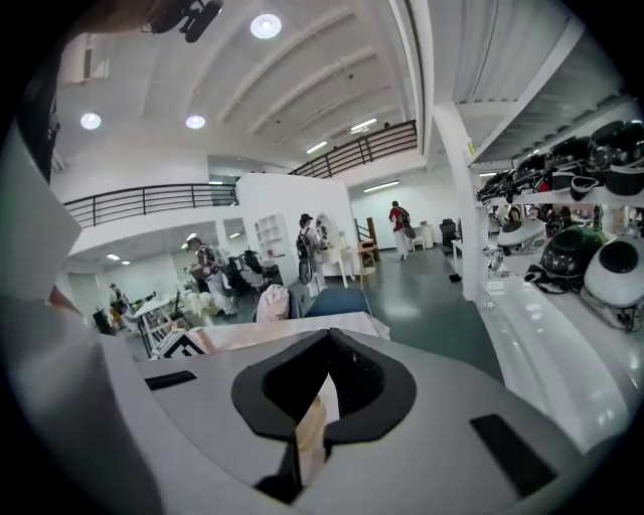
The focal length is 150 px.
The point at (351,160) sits 13.7 ft from the camera.
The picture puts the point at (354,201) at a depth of 17.6 ft.
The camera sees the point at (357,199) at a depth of 17.4 ft.
